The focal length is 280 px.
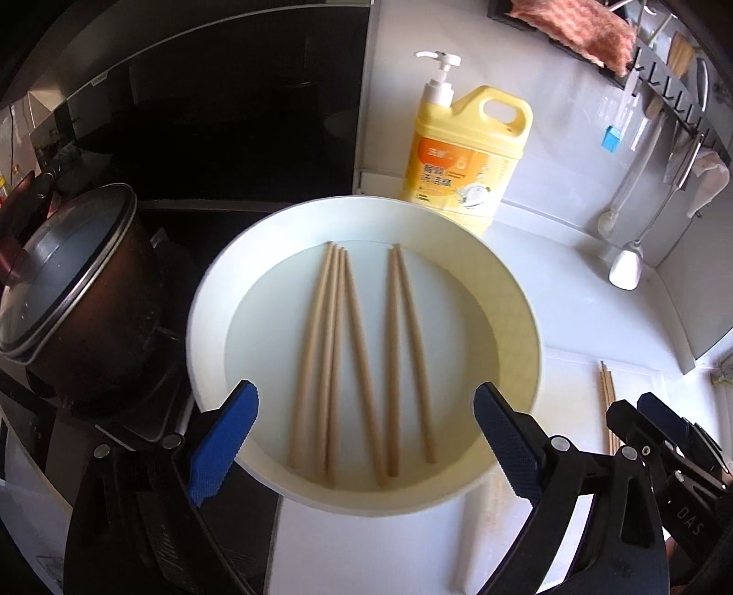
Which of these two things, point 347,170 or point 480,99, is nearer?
point 480,99

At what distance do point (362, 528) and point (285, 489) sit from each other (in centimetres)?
10.1

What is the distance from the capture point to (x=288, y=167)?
13.21 inches

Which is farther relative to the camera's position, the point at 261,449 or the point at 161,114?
the point at 161,114

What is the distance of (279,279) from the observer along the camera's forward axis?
0.923 feet

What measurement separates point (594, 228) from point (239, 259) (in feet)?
1.953

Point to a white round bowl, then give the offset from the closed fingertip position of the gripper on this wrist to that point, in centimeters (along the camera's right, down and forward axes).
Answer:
[206, 321], offset (-13.0, -2.3, 7.3)

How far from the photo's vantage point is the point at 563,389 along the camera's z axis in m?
0.249

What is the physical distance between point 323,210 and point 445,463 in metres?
0.268

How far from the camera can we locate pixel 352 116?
10.70 inches

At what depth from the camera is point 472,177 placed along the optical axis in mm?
305

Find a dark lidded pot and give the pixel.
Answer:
(69, 284)

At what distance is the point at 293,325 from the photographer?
25.2cm

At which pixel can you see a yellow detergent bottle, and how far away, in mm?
[467, 151], 278 mm

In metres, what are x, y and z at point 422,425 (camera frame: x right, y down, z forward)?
(0.045, 0.098, 0.212)

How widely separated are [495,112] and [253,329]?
0.392 meters

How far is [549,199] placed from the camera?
387 mm

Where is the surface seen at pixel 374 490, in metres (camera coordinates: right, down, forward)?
(0.006, 0.137, 0.176)

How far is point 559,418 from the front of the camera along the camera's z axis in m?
0.229
